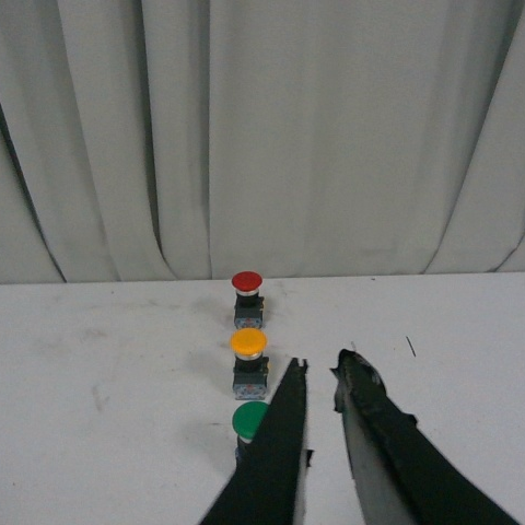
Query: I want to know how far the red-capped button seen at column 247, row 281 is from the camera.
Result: 54.4 cm from the camera.
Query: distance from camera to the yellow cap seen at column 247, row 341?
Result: Its depth is about 44.5 cm.
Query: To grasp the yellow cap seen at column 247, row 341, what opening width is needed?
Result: My estimate is 3.7 cm.
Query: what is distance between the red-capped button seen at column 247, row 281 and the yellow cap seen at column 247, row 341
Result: 11.5 cm or so.
